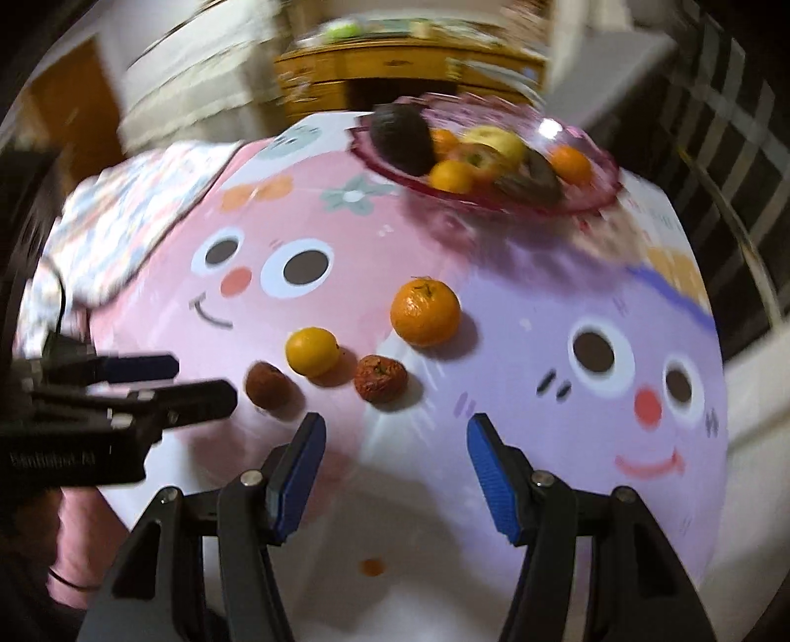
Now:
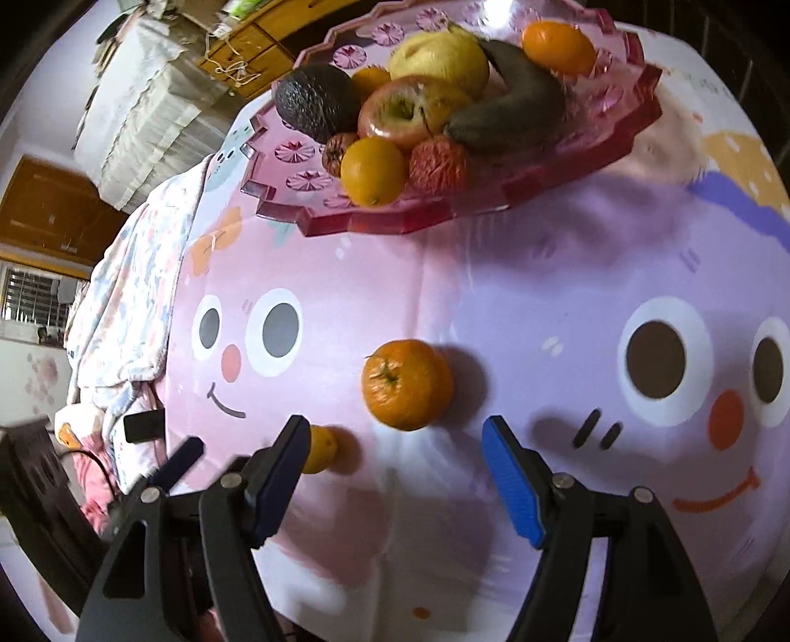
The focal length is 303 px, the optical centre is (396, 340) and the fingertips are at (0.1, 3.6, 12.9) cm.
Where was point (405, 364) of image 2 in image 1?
[439, 287]
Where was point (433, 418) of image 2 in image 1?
[444, 336]
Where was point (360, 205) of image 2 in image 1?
[442, 190]
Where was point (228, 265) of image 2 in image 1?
[265, 212]
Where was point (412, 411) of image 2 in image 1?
[438, 316]
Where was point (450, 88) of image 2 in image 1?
[506, 161]
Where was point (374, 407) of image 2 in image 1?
[400, 315]
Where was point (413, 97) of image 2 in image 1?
[484, 155]
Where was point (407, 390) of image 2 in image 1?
[438, 301]
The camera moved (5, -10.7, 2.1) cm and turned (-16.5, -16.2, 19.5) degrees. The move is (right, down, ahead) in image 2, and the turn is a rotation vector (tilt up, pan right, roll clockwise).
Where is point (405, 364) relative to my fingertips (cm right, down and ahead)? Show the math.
Same point in image 1: (439, 287)
Lens distortion: small
Corrected for the turn = (439, 287) rotated by (16.5, 16.2, -19.5) degrees = (500, 151)
Shift in y = 151 − 364 = -213 px
Pixels from centre = 151 − 340 = -189 px
Depth = (focal length × move down − pixels from centre × move ahead) ÷ shift = (303 × (-10.7) − (-189) × 2.1) ÷ (-213) = (-3242.1 − (-396.9)) ÷ (-213) = -2845.2 ÷ (-213) = 13.4 cm
Right of the camera = (x − centre x) × depth ÷ focal length = (405 − 396) × 13.4 ÷ 303 = 0.4 cm
Down from the camera = (y − centre y) × depth ÷ focal length = (364 − 340) × 13.4 ÷ 303 = 1.1 cm
From the fingertips = (right, down, depth) − fingertips = (0.4, 1.1, 13.4) − (0.1, 3.6, 12.9) = (0.3, -2.5, 0.5) cm
Between the fingers? no
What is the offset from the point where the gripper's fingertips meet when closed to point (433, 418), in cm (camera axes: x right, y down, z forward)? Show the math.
Same point in image 1: (444, 336)
Lens distortion: small
Corrected for the turn = (444, 336) rotated by (16.5, 16.2, -19.5) degrees = (522, 208)
Shift in y = 208 − 418 = -210 px
Pixels from centre = 208 − 340 = -132 px
Depth = (focal length × move down − pixels from centre × move ahead) ÷ shift = (303 × (-10.7) − (-132) × 2.1) ÷ (-210) = (-3242.1 − (-277.2)) ÷ (-210) = -2964.9 ÷ (-210) = 14.1 cm
Right of the camera = (x − centre x) × depth ÷ focal length = (433 − 396) × 14.1 ÷ 303 = 1.7 cm
Down from the camera = (y − centre y) × depth ÷ focal length = (418 − 340) × 14.1 ÷ 303 = 3.6 cm
From the fingertips = (right, down, depth) − fingertips = (1.7, 3.6, 14.1) − (0.1, 3.6, 12.9) = (1.6, 0.0, 1.2) cm
Between the fingers? maybe
